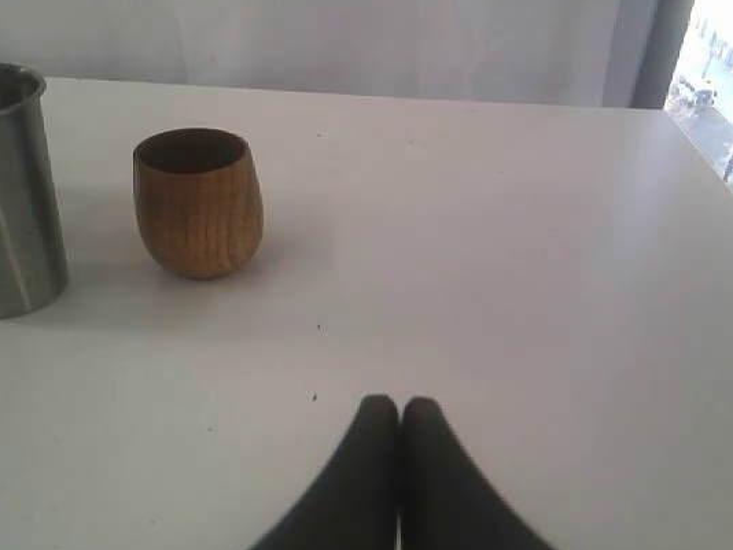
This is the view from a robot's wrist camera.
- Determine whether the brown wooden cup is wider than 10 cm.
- No.
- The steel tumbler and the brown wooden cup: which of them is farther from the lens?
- The brown wooden cup.
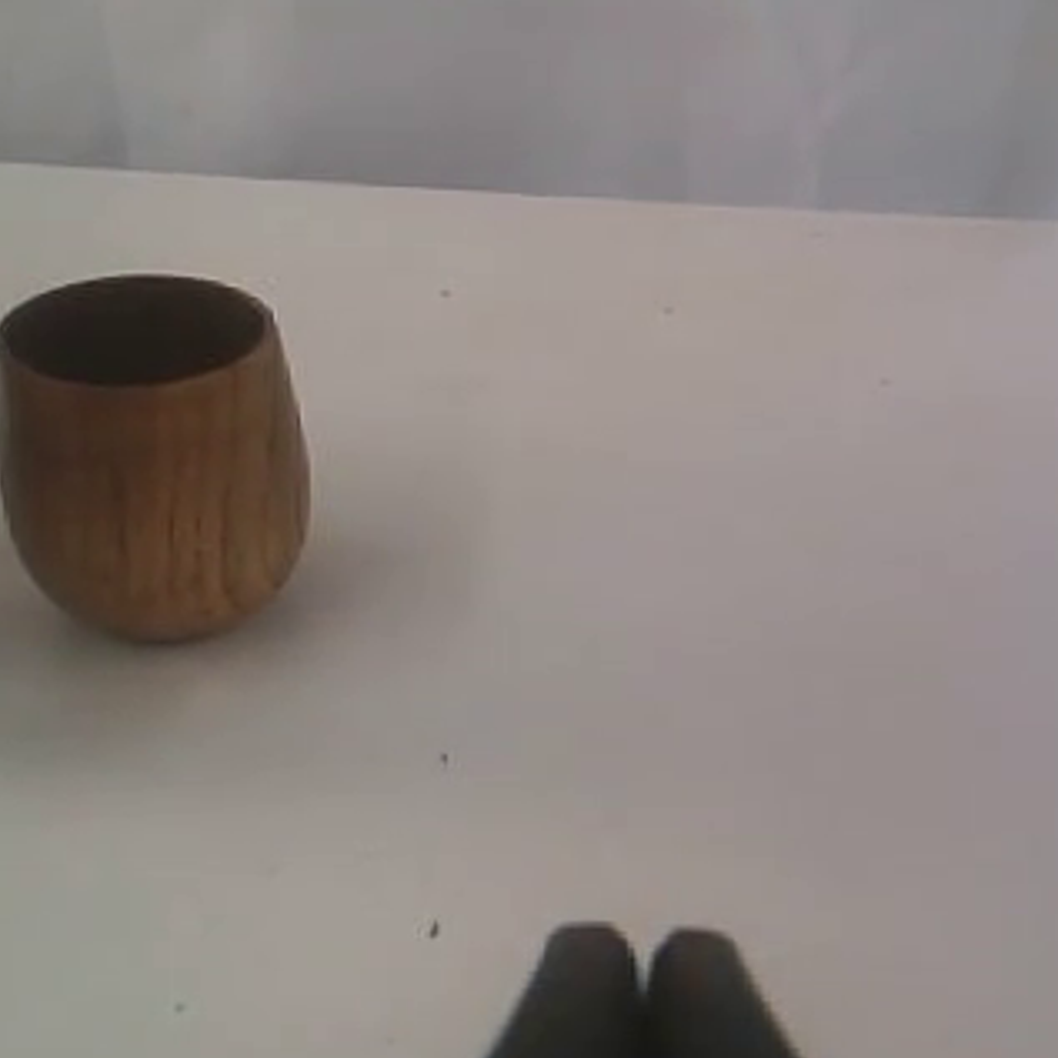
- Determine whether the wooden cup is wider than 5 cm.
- Yes.
